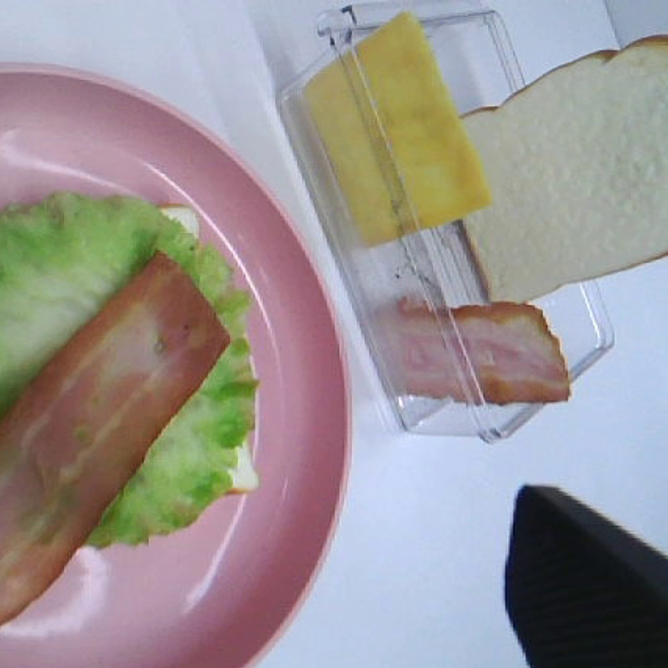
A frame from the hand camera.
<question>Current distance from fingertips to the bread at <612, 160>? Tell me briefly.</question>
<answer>32.4 centimeters.</answer>
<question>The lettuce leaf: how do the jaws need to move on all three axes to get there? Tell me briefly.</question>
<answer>Move 6.0 centimeters left, 0.8 centimeters up and 12.6 centimeters forward.</answer>
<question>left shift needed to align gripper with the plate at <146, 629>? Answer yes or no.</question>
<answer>yes</answer>
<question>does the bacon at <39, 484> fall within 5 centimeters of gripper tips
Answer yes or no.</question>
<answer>no</answer>
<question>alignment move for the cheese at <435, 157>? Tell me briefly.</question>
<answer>8.0 centimeters right and 3.2 centimeters up, roughly.</answer>
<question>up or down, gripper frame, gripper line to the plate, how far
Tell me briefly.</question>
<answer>You need 11.1 centimeters down.</answer>
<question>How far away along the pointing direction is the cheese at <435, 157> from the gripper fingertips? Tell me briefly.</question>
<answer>20.9 centimeters along the approach axis.</answer>
